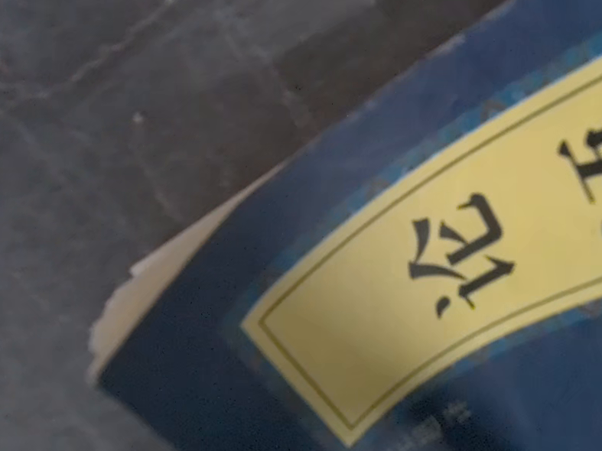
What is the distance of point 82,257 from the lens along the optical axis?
0.090 m

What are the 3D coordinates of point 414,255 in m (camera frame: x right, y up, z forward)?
(0.017, -0.004, 0.072)

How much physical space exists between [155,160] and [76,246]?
1.8 centimetres

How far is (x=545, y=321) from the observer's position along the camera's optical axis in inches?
2.87

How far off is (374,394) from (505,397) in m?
0.022

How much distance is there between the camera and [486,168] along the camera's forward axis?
6.6cm

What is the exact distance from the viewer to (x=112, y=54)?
8.2 cm

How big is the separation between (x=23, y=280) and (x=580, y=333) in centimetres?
8.7

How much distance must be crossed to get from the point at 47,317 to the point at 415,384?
6.0cm

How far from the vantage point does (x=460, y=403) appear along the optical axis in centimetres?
8.1

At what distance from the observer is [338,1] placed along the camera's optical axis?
7.9 centimetres

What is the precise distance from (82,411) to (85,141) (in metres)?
0.044

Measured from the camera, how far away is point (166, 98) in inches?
3.28

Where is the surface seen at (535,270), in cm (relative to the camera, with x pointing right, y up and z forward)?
(3.4, -0.6, 7.0)

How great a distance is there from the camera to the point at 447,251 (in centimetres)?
7.1

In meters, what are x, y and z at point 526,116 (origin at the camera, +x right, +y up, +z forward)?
(0.029, 0.013, 0.062)

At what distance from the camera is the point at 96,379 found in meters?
0.095
